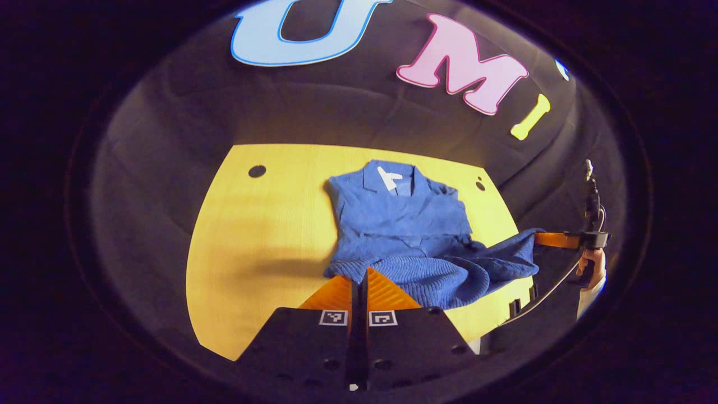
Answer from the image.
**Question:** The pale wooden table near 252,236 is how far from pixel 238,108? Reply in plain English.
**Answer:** Straight-line distance, pixel 238,108 to the pale wooden table near 252,236: 36.3 cm.

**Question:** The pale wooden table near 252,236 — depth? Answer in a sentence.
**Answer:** The distance from the camera to the pale wooden table near 252,236 is 36.4 cm.

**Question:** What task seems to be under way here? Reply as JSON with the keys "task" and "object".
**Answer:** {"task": "folding", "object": "blue garment"}

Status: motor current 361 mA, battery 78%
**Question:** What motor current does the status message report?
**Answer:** The motor current is reported as 361 mA.

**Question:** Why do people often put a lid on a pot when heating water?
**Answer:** A lid traps heat and steam, so the water boils faster.

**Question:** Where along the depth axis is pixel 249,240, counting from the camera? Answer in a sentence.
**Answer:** Along the camera's viewing axis, pixel 249,240 is 35.6 cm out.

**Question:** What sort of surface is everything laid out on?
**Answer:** It is a light yellowish wooden tabletop with dark cloth around it.

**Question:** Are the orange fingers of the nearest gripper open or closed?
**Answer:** Closed or nearly closed

